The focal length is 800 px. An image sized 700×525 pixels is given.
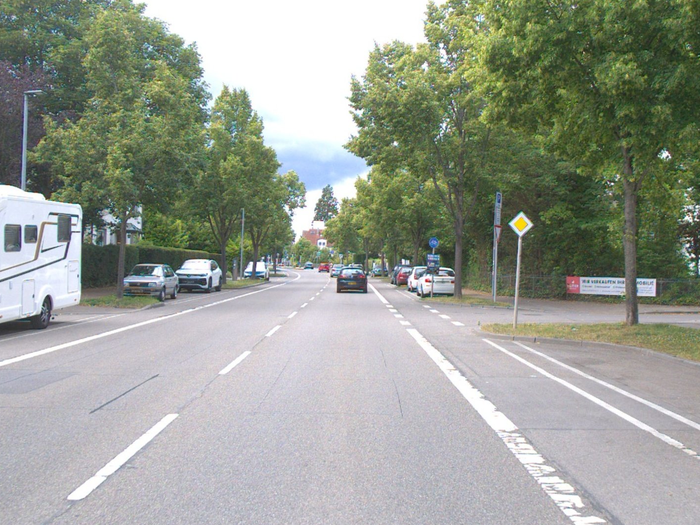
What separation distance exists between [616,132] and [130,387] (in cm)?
1306

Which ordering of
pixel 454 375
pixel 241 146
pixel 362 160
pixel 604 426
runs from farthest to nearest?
pixel 241 146 > pixel 362 160 > pixel 454 375 > pixel 604 426

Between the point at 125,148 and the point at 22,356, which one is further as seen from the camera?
the point at 125,148

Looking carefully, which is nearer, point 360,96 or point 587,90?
point 587,90

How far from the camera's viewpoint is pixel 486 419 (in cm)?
806

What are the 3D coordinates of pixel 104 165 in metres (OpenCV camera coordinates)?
(-8.29, -3.13, 27.17)

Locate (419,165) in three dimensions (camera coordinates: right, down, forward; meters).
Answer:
(2.80, -3.73, 31.96)

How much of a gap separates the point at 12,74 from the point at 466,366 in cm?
2432

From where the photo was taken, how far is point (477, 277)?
4778cm

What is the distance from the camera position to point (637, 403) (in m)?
9.07

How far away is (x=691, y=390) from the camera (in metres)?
10.1

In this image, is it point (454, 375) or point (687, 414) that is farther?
point (454, 375)

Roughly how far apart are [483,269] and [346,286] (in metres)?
8.22

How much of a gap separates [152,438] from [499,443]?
3053mm

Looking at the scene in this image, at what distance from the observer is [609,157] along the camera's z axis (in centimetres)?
2102

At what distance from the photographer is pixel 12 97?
29269 millimetres

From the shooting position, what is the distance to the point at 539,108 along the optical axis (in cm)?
2070

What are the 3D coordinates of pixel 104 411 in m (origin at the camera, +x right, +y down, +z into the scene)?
(-2.55, 1.48, 8.39)

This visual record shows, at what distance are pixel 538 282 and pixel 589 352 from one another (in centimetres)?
2267

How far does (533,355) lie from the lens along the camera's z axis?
45.6 feet

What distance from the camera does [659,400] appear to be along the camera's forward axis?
9.28m

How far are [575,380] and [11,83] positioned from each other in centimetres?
2555

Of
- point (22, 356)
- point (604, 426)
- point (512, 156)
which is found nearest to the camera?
point (604, 426)
